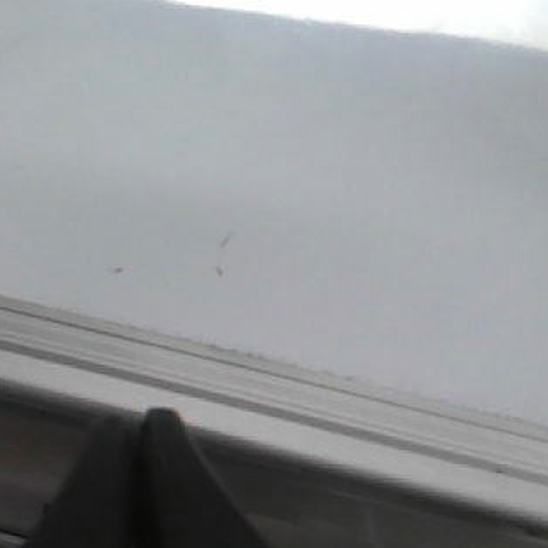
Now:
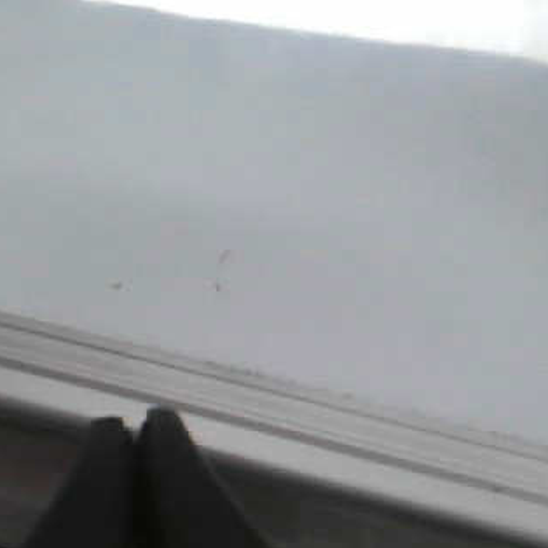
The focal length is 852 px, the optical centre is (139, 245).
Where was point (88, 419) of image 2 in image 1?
[90, 404]
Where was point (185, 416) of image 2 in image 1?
[186, 407]
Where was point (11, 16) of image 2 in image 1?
[13, 4]
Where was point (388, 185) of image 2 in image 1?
[389, 172]
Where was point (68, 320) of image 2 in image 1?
[70, 306]
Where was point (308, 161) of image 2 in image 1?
[308, 148]
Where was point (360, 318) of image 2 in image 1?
[360, 304]
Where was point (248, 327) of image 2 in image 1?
[249, 313]
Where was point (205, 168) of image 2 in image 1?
[206, 155]
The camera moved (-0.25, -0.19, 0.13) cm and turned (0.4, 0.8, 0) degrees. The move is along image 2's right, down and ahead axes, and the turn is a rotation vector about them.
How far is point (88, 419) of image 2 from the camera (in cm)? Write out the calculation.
Same point in image 1: (90, 404)
Lens distortion: small
Corrected for the turn = (90, 404) rotated by (-0.4, -0.8, 0) degrees = (78, 410)
Disparity in x = 78 - 88 = -10 px
Pixels from centre = 78 - 139 = -61 px
Depth = (focal length * move right - pixels from centre * move ahead) / disparity = (852 * (-0.25) - (-61) * 0.13) / (-10) = (-213 - (-7.93)) / (-10) = -205.07 / (-10) = 20.5 cm
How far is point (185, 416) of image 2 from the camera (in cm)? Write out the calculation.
Same point in image 1: (186, 407)
Lens distortion: small
Corrected for the turn = (186, 407) rotated by (-0.4, -0.8, 0) degrees = (174, 413)
Disparity in x = 174 - 185 = -11 px
Pixels from centre = 174 - 139 = 35 px
Depth = (focal length * move right - pixels from centre * move ahead) / disparity = (852 * (-0.25) - 35 * 0.13) / (-11) = (-213 - 4.55) / (-11) = -217.55 / (-11) = 19.8 cm
